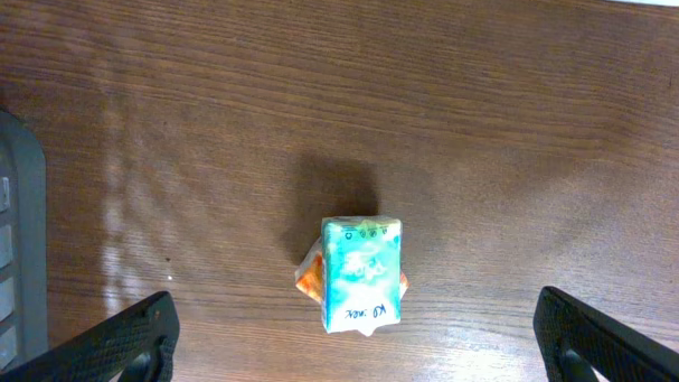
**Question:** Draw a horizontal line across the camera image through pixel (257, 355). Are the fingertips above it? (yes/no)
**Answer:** yes

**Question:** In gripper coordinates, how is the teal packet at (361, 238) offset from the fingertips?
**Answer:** right: 0.3cm; down: 6.6cm; forward: 12.6cm

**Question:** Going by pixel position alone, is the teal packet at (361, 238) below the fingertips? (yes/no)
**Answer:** no

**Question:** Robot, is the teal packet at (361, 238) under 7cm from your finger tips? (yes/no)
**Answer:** no

